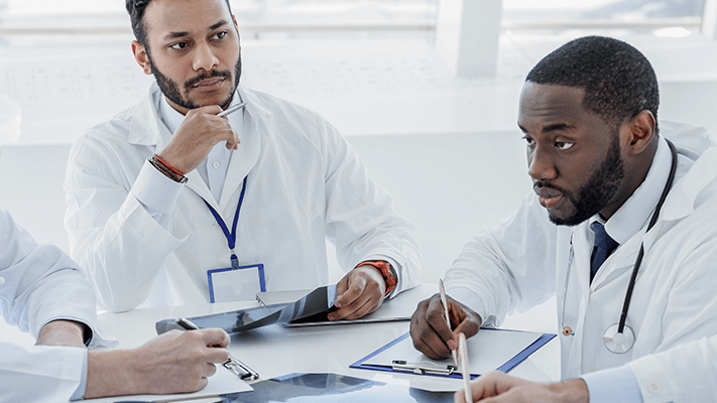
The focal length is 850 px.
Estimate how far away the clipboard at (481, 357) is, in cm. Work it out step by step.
Edge pixels: (350, 366), (555, 335)
Actual size ≈ 38.5 cm
Size in pixels = sqrt((555 - 350)^2 + (366 - 335)^2) = 207 px
Distance from the camera = focal length * actual size / size in pixels = 850 * 38.5 / 207 = 158.1 cm
